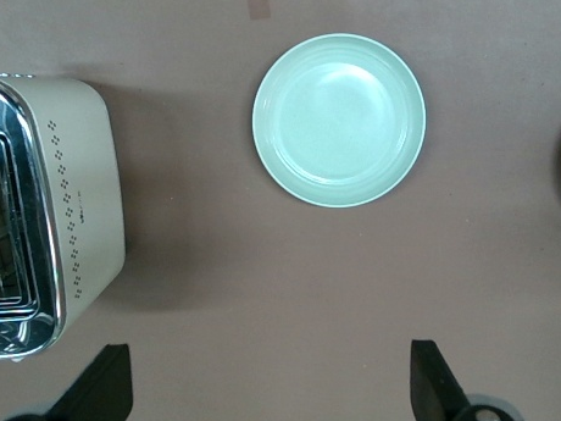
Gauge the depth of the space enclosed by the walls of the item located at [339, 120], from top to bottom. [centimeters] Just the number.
1.4
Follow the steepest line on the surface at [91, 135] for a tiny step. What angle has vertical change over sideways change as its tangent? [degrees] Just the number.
90
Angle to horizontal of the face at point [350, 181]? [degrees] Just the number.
14
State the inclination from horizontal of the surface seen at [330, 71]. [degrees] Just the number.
7
